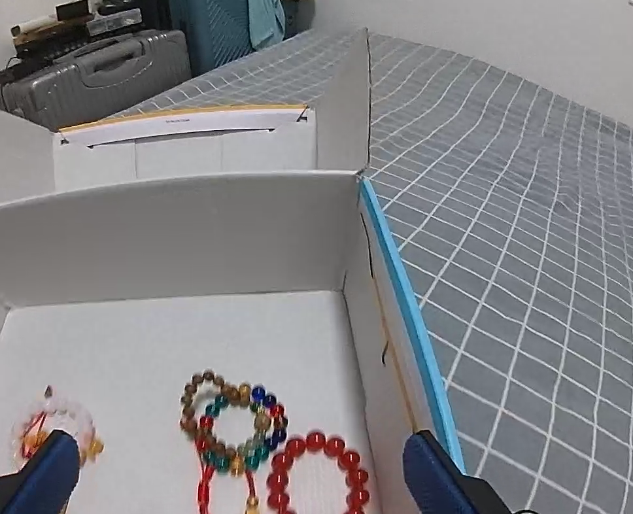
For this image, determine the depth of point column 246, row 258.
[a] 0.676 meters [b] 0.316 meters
b

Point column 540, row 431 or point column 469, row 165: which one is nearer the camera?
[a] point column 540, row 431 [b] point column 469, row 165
a

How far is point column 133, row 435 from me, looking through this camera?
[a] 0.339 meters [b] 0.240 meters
b

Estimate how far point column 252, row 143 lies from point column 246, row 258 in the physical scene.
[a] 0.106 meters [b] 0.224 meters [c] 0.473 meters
b

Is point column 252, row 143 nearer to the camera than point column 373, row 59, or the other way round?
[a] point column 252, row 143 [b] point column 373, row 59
a

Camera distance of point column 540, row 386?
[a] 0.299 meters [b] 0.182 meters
a

